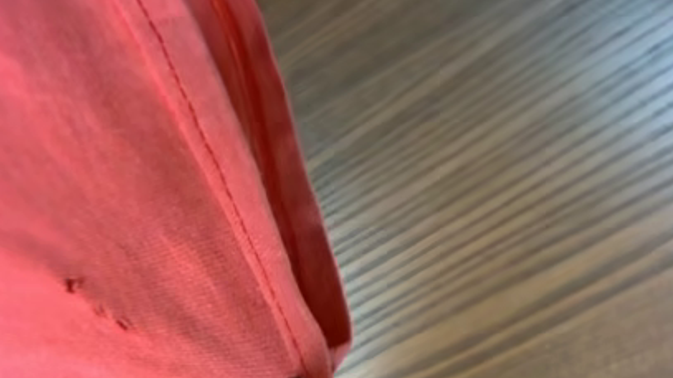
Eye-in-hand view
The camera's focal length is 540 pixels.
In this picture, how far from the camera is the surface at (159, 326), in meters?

The camera is 0.241 m from the surface at (159, 326).

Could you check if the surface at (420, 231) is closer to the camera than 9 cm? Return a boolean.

False

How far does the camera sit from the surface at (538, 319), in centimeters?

Roughly 25.8 cm.

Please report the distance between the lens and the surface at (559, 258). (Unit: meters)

Approximately 0.240 m.

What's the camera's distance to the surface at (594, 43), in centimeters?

The camera is 19.4 cm from the surface at (594, 43).

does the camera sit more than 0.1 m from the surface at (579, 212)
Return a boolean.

True

